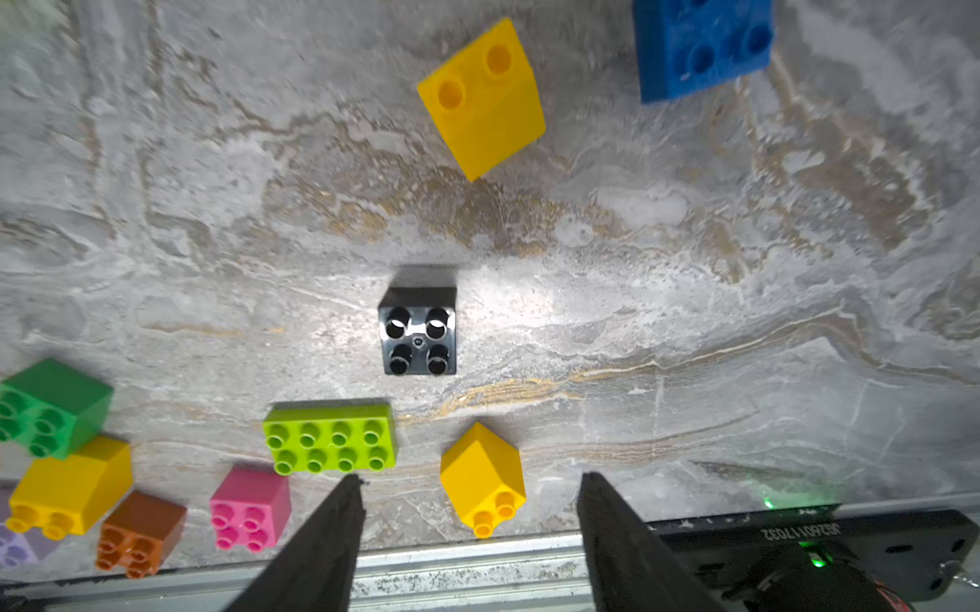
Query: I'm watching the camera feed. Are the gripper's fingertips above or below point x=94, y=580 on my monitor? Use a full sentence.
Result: The gripper's fingertips appear above point x=94, y=580 in the photo.
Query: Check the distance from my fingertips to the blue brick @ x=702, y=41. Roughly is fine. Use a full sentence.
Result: The Euclidean distance from the gripper fingertips to the blue brick @ x=702, y=41 is 14 cm.
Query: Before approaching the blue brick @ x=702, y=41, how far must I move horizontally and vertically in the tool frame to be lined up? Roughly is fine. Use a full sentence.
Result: The in-plane displacement from the gripper axis to the blue brick @ x=702, y=41 amounts to 7 cm right and 11 cm up.
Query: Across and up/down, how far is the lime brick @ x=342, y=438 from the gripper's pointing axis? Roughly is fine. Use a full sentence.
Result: The sideways and vertical offset from the gripper's axis to the lime brick @ x=342, y=438 is 7 cm left and 5 cm down.
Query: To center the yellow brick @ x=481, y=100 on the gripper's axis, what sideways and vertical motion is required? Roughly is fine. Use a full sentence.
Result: The planar move that aligns the end effector with the yellow brick @ x=481, y=100 is 0 cm right and 9 cm up.
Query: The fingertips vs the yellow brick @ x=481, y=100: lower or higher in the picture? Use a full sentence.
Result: The fingertips are lower in the picture.
